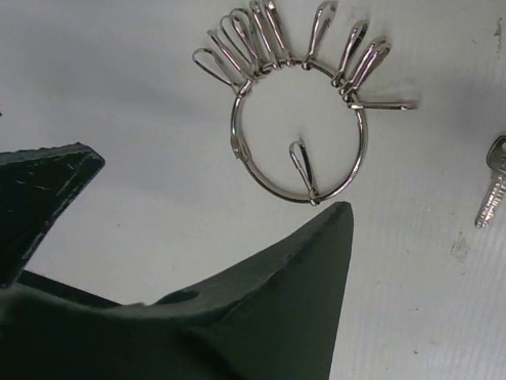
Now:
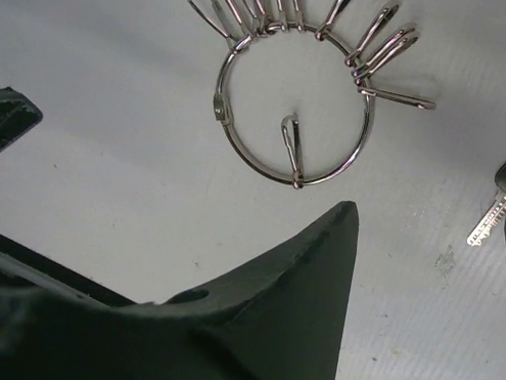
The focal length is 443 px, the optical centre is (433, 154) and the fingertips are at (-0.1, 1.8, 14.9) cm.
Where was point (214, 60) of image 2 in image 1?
[226, 106]
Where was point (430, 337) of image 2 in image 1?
[462, 323]
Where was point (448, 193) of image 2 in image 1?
[448, 182]
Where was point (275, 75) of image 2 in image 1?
[277, 108]
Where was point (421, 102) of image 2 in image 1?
[403, 104]
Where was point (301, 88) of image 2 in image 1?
[300, 115]
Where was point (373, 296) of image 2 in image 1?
[402, 292]
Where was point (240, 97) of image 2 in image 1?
[252, 134]
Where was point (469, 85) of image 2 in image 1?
[444, 80]
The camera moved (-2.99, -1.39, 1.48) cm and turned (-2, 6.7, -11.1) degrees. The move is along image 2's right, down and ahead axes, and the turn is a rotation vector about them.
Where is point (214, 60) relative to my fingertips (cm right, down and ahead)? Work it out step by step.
Match in image 1: (226, 106)
Lens distortion: small
Corrected for the turn = (226, 106) rotated by (2, -6.7, 11.1) degrees = (174, 40)
Parallax in x = 174 − 214 = -40 px
Pixels from centre = 174 − 433 = -259 px
Depth = (focal length × move right − pixels from centre × move ahead) ÷ parallax = (443 × (-2.99) − (-259) × 1.48) ÷ (-40) = (-1324.57 − (-383.32)) ÷ (-40) = -941.25 ÷ (-40) = 23.5 cm
Right of the camera = (x − centre x) × depth ÷ focal length = (214 − 433) × 23.5 ÷ 443 = -11.6 cm
Down from the camera = (y − centre y) × depth ÷ focal length = (60 − 154) × 23.5 ÷ 443 = -5.0 cm
From the fingertips = (right, down, depth) − fingertips = (-11.6, -5.0, 23.5) − (-0.1, 1.8, 14.9) = (-11.5, -6.8, 8.6) cm
Between the fingers? no
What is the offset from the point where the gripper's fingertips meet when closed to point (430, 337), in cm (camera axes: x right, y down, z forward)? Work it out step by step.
Match in image 1: (462, 323)
Lens distortion: small
Corrected for the turn = (462, 323) rotated by (2, -6.7, 11.1) degrees = (379, 304)
Parallax in x = 379 − 430 = -51 px
Pixels from centre = 379 − 433 = -54 px
Depth = (focal length × move right − pixels from centre × move ahead) ÷ parallax = (443 × (-2.99) − (-54) × 1.48) ÷ (-51) = (-1324.57 − (-79.92)) ÷ (-51) = -1244.65 ÷ (-51) = 24.4 cm
Right of the camera = (x − centre x) × depth ÷ focal length = (430 − 433) × 24.4 ÷ 443 = -0.2 cm
Down from the camera = (y − centre y) × depth ÷ focal length = (337 − 154) × 24.4 ÷ 443 = 10.1 cm
From the fingertips = (right, down, depth) − fingertips = (-0.2, 10.1, 24.4) − (-0.1, 1.8, 14.9) = (-0.1, 8.3, 9.5) cm
Between the fingers? no
